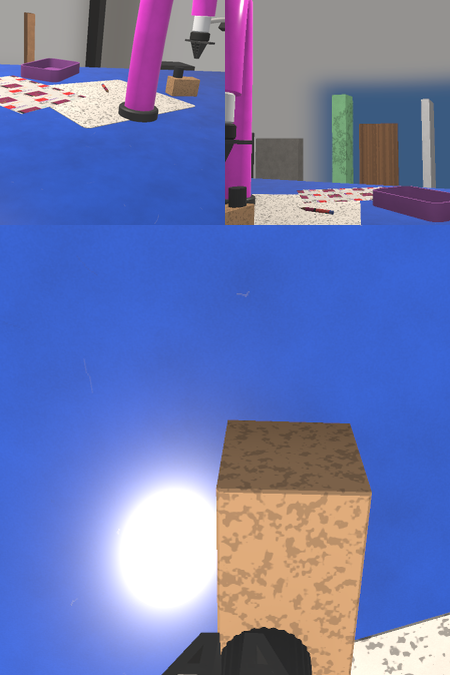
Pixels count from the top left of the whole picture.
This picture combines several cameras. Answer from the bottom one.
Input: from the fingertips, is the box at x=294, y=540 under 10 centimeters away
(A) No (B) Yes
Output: B
